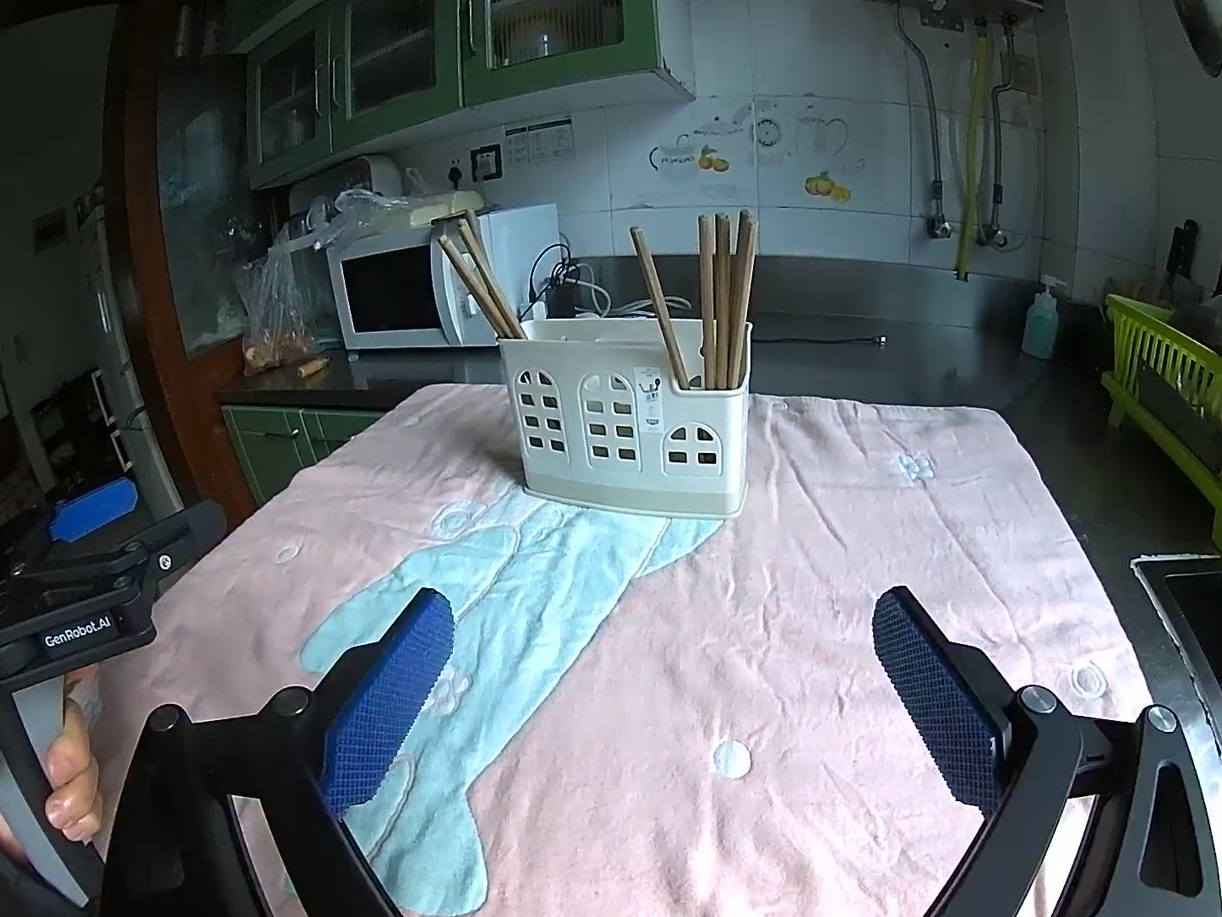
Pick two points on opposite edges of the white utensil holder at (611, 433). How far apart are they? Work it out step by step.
True size ≈ 15.7 cm
Edges: (620, 511), (625, 319)
Apparent size = √((625 − 620)² + (511 − 319)²) = 192 px
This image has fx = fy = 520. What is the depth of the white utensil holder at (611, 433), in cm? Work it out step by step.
Depth = focal length × true size ÷ apparent size = 520 × 15.7 ÷ 192 = 42.5 cm
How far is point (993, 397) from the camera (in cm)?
63.8
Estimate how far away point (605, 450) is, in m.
0.407
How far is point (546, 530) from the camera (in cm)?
41.1
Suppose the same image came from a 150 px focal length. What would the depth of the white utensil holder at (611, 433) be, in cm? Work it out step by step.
Depth = focal length × true size ÷ apparent size = 150 × 15.7 ÷ 192 = 12.3 cm
